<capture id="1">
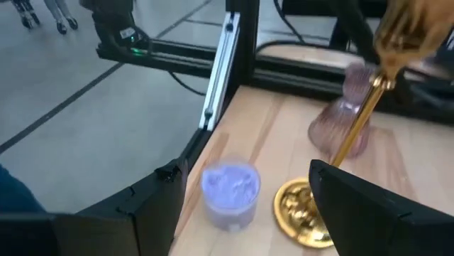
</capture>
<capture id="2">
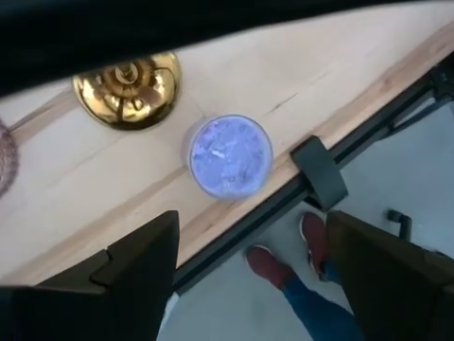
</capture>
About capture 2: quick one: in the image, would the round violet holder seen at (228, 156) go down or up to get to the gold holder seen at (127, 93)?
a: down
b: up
b
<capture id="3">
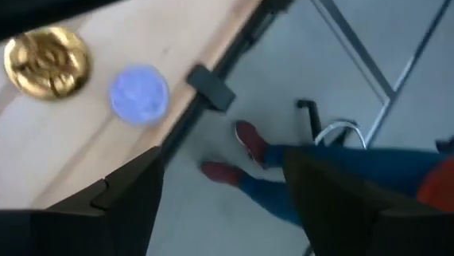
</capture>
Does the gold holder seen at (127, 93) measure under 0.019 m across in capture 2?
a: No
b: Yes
a
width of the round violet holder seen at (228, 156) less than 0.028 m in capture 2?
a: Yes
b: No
b
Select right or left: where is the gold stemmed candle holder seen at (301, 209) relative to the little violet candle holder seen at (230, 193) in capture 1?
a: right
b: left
a
